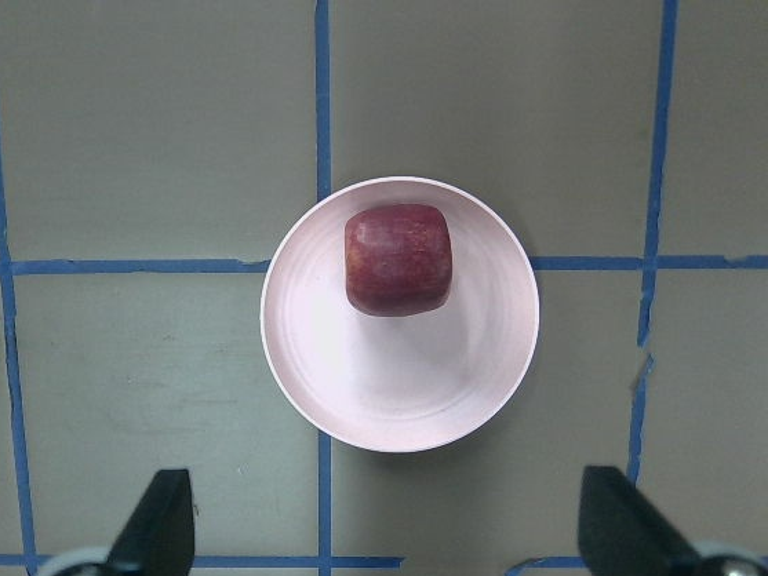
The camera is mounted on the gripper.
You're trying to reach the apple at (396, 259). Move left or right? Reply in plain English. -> For alignment with the apple at (396, 259), the direction of travel is right.
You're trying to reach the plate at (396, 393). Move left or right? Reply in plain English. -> For alignment with the plate at (396, 393), the direction of travel is right.
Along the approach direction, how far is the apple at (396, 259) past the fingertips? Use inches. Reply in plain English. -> The approach depth from the fingertips to the apple at (396, 259) is about 9.7 in.
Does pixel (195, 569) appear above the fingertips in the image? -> No.
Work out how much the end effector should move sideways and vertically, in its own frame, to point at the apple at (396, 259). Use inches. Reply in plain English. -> The alignment correction needed for the apple at (396, 259) in the end effector's frame is 0.7 in right and 1.2 in up.
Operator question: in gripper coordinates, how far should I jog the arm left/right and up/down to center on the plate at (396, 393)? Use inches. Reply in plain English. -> The sideways and vertical offset from the gripper's axis to the plate at (396, 393) is 1.0 in right and 3.0 in down.
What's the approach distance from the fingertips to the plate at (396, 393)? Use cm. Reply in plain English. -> The approach depth from the fingertips to the plate at (396, 393) is about 31.8 cm.
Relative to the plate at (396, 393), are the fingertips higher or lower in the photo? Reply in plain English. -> In the photo, the fingertips appear lower than the plate at (396, 393).
